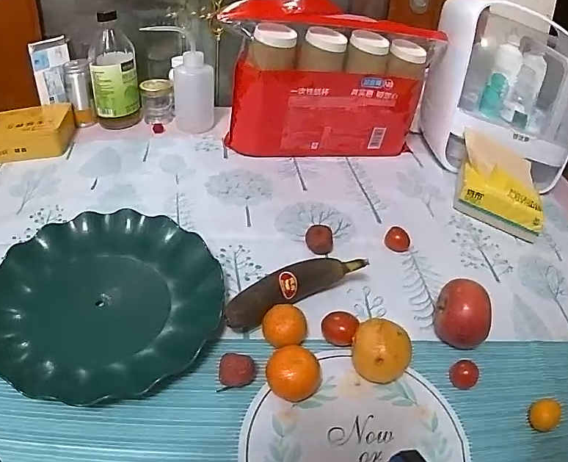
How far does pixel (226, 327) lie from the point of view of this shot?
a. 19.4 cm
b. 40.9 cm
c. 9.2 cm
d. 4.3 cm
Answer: b.
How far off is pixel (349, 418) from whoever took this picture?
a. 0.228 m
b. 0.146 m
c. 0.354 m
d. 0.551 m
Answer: c.
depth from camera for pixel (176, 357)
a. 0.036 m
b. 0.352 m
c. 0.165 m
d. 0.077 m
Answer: b.
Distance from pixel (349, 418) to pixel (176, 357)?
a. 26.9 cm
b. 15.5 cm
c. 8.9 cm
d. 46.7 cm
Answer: b.
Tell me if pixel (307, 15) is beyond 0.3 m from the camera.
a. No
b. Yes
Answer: b.
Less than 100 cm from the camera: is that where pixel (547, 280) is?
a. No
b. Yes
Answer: b.
